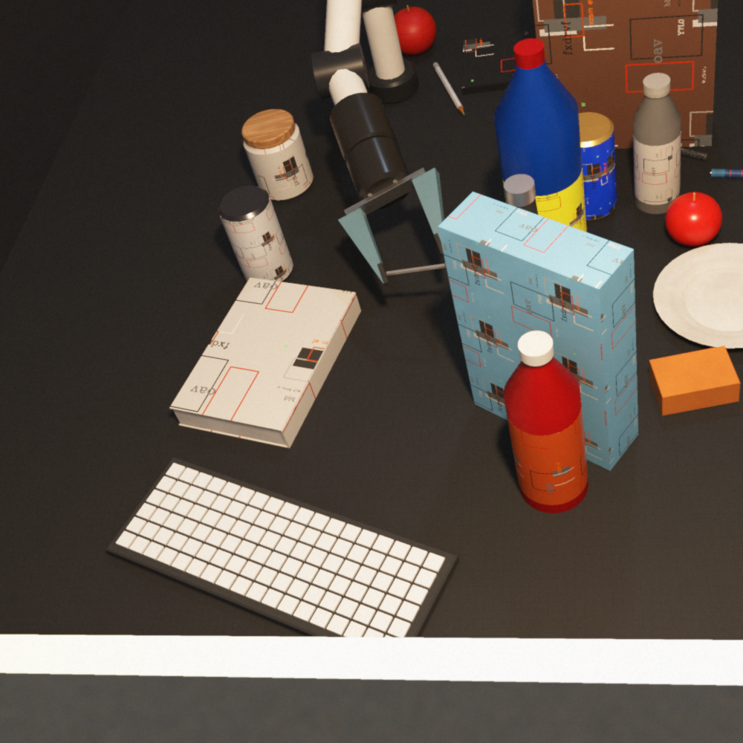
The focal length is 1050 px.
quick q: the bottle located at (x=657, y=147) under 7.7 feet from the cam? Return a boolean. true
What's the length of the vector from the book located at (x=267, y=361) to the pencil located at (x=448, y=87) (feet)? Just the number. 1.9
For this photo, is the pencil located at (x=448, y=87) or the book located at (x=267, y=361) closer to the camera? book
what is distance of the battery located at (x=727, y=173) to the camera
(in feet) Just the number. 4.3
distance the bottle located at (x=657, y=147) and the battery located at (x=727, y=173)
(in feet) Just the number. 0.5
